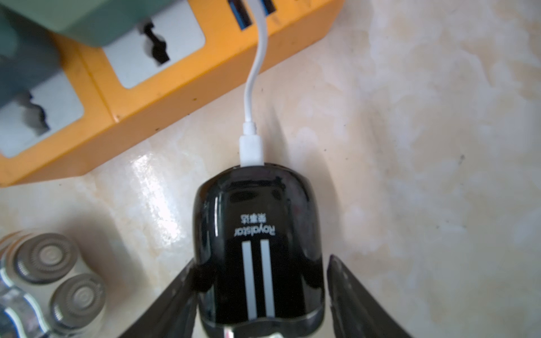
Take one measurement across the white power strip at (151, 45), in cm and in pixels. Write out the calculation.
True size ≈ 3.4 cm
Edges: (113, 68), (196, 20)
Size in pixels = sqrt((196 - 113)^2 + (68 - 20)^2) = 96 px
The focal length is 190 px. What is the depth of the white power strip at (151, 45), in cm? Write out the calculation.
Depth = focal length * true size / size in pixels = 190 * 3.4 / 96 = 6.7 cm
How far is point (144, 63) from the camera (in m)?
0.068
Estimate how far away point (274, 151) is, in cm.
10.3
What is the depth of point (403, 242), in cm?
10.9
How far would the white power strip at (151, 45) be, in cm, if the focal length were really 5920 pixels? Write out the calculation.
Depth = focal length * true size / size in pixels = 5920 * 3.4 / 96 = 209.7 cm
